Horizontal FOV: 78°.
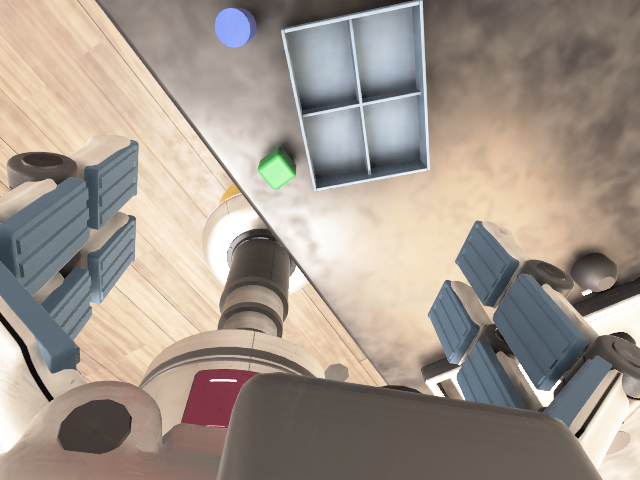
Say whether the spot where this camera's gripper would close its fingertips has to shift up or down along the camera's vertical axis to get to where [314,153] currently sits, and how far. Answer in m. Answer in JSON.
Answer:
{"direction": "up", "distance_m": 0.091}

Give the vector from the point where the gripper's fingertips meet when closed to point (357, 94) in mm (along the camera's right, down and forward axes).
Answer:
(42, -138, 228)

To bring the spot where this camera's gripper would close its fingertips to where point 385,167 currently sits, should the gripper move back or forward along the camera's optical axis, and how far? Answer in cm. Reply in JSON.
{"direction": "forward", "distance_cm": 27.1}

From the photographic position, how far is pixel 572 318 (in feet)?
0.344

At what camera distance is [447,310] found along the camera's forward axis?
15.5 cm

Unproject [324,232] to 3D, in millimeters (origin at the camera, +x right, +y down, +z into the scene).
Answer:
(5, -9, 469)

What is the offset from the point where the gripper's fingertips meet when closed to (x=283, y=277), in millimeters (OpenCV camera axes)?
(-84, 93, 829)

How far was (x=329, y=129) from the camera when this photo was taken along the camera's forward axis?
1.326ft

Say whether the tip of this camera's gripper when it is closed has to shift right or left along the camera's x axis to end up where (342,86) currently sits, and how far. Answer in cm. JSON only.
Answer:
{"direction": "right", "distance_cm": 2.8}

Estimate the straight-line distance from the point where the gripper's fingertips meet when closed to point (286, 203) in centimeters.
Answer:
30.3

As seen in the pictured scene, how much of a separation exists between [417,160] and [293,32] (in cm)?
17.6

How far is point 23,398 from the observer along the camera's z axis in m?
0.054

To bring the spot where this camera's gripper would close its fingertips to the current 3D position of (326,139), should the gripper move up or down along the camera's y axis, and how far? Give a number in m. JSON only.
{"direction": "up", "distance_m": 0.104}

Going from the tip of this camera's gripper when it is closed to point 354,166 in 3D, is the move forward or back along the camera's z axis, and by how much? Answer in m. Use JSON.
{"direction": "forward", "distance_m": 0.275}

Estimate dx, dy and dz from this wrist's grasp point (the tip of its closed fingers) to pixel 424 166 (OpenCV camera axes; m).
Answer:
(0.113, -0.075, 0.254)

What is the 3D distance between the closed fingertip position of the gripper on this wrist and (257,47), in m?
0.286

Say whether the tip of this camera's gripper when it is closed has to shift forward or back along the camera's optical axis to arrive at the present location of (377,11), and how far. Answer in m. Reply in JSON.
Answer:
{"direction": "forward", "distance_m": 0.179}

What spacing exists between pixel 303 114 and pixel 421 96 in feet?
0.369

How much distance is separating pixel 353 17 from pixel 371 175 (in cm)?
14.5

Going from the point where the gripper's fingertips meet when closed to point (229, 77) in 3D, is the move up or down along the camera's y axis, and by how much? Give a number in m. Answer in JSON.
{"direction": "up", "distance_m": 0.156}
